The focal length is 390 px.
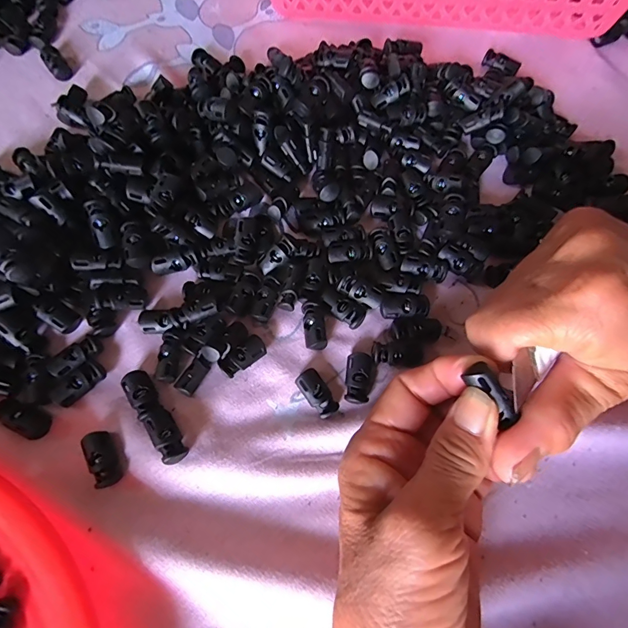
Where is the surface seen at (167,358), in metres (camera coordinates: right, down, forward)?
(-0.081, 0.025, 0.216)

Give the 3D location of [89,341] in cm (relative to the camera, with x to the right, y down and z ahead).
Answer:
(-12.5, 1.6, 21.8)

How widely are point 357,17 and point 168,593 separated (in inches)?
15.52

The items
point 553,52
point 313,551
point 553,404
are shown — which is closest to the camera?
point 553,404

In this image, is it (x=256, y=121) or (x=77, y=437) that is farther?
(x=256, y=121)

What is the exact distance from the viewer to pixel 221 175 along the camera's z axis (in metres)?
0.25

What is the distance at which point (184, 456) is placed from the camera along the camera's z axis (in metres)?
0.20

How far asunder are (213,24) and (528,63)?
0.25m

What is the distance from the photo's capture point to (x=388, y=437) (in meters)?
0.17

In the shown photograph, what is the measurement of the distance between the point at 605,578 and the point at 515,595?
1.83 inches

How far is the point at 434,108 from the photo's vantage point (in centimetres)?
27.5

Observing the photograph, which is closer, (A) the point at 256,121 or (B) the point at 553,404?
(B) the point at 553,404

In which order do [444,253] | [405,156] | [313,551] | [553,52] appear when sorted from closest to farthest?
[313,551] < [444,253] < [405,156] < [553,52]

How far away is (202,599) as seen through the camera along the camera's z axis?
18.0 centimetres

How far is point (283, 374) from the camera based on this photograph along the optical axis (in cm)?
22.1

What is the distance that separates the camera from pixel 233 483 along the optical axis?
0.657 ft

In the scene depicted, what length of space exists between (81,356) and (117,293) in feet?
0.13

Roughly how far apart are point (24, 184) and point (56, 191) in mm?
23

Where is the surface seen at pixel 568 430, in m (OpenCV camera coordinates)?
(0.096, 0.044, 0.147)

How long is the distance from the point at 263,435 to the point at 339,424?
4.1cm

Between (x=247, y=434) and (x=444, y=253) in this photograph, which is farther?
(x=444, y=253)

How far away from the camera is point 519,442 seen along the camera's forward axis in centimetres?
14.6

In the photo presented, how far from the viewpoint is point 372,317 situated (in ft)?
0.77
